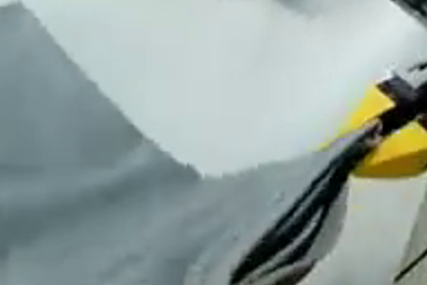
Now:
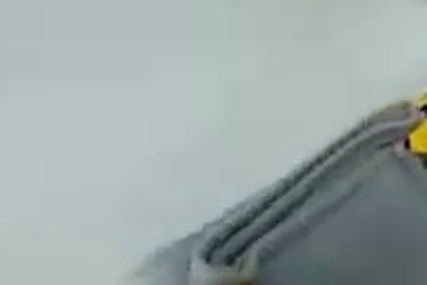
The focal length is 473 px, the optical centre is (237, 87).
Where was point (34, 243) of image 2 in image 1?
out of view
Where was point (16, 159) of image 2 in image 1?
out of view
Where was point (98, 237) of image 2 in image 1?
out of view
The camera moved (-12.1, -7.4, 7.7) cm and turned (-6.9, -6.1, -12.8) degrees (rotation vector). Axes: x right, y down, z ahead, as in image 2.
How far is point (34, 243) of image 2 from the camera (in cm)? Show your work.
In image 1: out of view, so can't triangulate
Estimated depth ≈ 13.3 cm
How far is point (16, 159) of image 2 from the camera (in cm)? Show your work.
In image 1: out of view, so can't triangulate
Estimated depth ≈ 14.6 cm
